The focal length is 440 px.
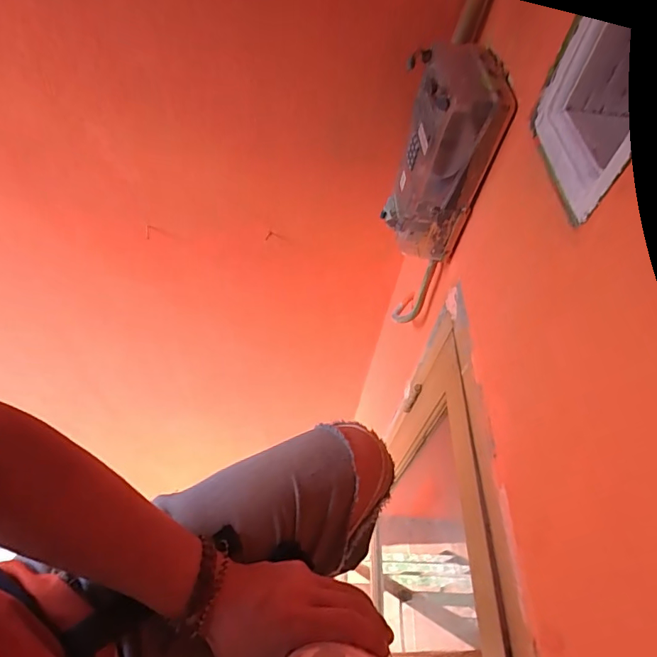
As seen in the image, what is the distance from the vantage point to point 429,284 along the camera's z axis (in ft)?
2.109

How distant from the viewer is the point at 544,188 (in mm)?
367

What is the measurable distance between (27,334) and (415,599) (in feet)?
4.115

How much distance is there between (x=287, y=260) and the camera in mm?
957

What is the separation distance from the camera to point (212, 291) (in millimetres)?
1023

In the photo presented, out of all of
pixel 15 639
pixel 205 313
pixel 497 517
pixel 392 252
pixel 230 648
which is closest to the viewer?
pixel 15 639

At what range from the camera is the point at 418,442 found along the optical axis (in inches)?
27.83

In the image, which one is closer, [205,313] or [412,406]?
[412,406]

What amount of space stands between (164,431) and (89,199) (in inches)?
30.42

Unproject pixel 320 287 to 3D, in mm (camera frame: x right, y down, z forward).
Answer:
(-19, -95, 1030)

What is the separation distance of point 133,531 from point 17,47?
625 millimetres

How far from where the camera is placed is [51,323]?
107.0 centimetres

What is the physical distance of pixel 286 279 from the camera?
1010 mm

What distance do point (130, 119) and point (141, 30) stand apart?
0.603 ft

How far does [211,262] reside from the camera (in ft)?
3.082

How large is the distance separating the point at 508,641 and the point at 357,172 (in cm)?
73.2

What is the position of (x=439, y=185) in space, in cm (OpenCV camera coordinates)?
(12.8, -16.5, 51.0)

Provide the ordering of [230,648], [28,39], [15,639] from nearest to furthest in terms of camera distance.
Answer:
1. [15,639]
2. [230,648]
3. [28,39]

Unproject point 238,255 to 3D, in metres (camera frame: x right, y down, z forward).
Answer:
(-0.189, -0.153, 0.925)

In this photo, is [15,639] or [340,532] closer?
[15,639]

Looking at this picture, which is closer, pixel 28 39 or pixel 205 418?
pixel 28 39

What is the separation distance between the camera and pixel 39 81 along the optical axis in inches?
24.18

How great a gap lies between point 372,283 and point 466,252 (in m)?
0.471
